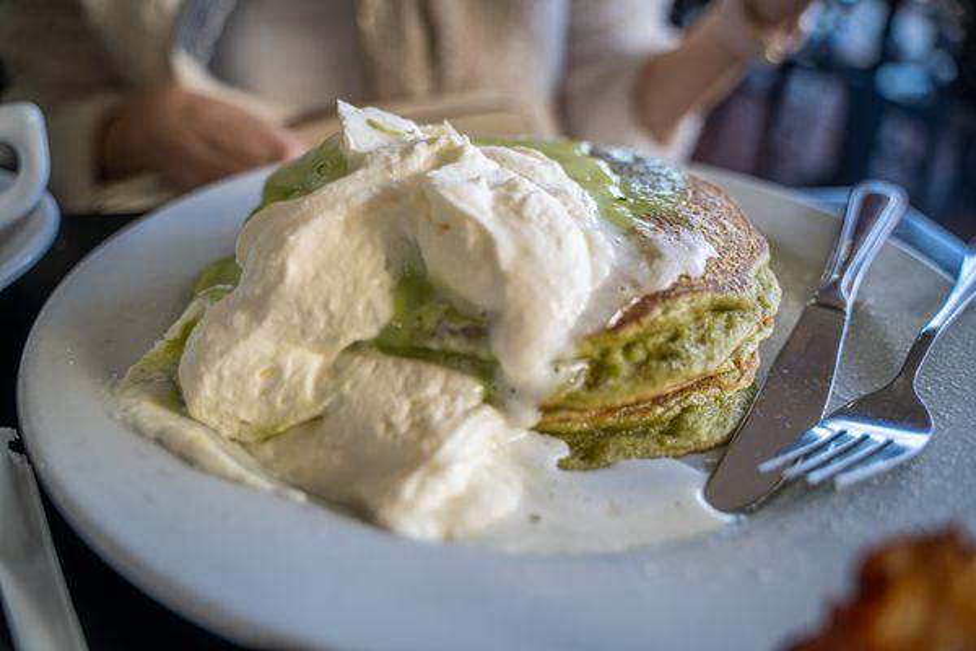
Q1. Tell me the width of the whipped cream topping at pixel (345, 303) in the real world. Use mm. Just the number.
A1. 113

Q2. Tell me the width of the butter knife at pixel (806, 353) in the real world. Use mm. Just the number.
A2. 19

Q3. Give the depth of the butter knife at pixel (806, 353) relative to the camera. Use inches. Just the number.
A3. 19.5

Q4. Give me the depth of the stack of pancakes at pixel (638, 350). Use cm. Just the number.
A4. 44.1

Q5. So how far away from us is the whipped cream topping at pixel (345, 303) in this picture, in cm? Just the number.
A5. 43.1

